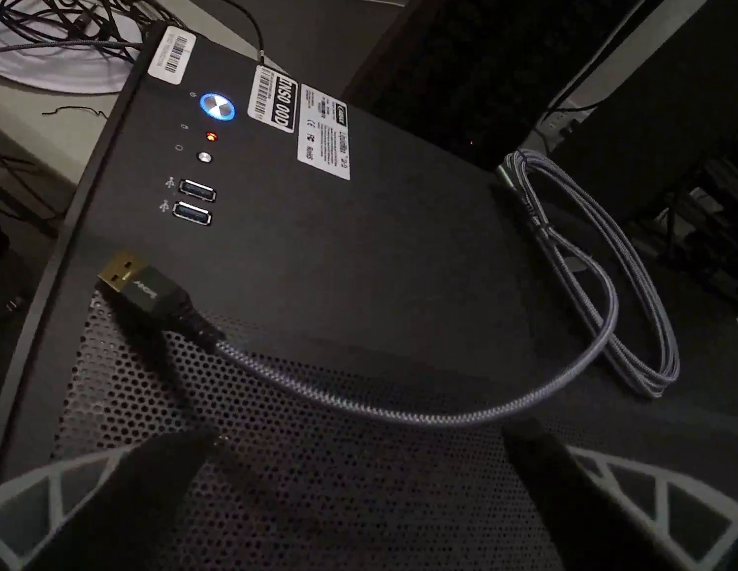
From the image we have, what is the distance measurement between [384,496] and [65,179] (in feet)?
1.469

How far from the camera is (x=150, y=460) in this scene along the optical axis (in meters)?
0.088

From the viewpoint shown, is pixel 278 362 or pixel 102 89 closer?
pixel 278 362

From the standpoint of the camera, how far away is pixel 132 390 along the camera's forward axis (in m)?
0.138

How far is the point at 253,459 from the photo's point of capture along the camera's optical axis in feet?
0.484

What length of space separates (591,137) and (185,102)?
0.414 meters

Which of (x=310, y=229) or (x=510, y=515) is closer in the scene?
(x=510, y=515)

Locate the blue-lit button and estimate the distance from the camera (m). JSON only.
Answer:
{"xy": [219, 107], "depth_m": 0.230}

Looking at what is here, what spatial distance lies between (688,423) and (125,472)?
1.201 ft

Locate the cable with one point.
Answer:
[417,417]

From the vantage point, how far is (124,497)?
79 mm

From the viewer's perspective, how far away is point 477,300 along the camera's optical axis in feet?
0.844

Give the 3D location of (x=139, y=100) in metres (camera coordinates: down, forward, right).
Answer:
(-0.083, 0.205, -0.101)

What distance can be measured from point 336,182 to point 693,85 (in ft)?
1.145

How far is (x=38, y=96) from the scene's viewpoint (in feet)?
1.459

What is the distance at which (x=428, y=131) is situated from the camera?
3.648 feet

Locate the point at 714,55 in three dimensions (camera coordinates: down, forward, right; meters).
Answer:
(-0.199, 0.372, 0.295)

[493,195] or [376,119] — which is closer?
[376,119]

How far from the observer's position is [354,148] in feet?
0.890
